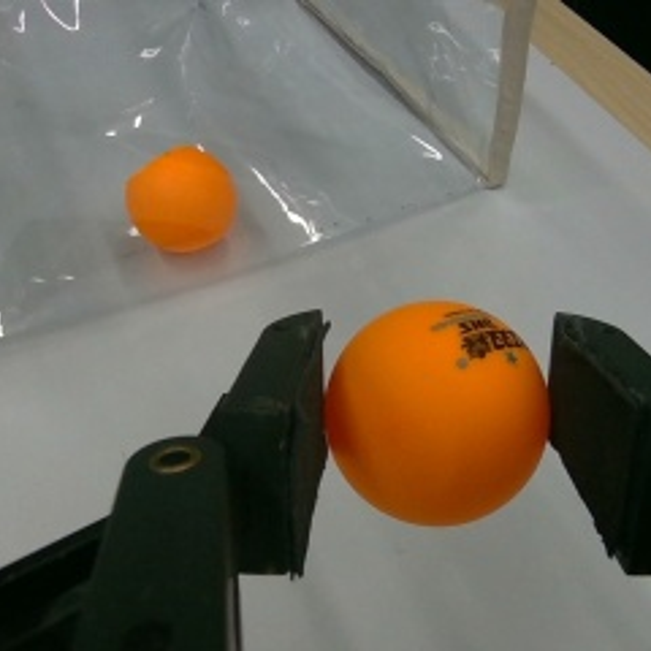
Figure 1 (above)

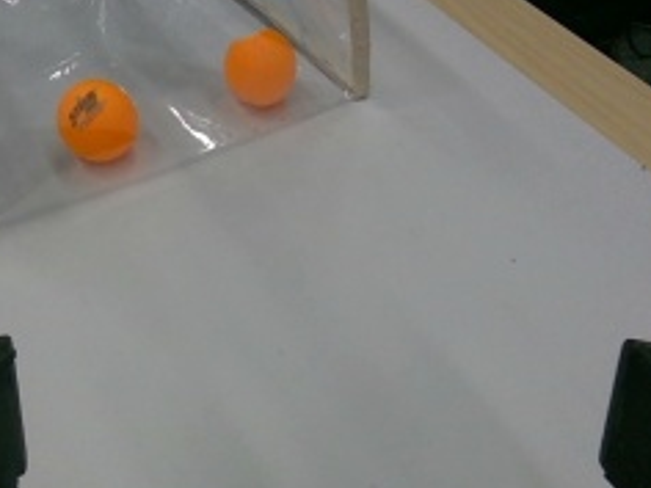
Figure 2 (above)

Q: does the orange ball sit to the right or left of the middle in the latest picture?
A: left
